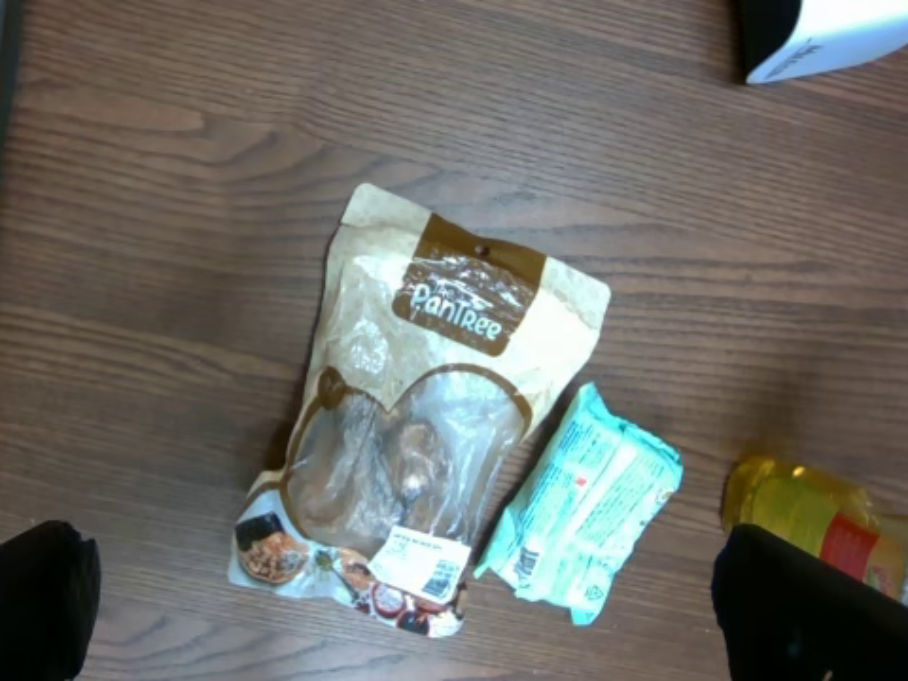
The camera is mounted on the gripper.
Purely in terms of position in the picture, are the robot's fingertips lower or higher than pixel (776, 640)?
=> higher
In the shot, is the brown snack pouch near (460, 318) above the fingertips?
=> yes
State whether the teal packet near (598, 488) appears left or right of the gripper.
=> right
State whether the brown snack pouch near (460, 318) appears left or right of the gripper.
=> right
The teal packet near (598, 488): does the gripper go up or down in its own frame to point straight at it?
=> down
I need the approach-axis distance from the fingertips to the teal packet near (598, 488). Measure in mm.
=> 198 mm
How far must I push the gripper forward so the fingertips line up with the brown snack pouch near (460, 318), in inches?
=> 9.4 in
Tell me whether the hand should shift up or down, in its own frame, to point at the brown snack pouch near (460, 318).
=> down
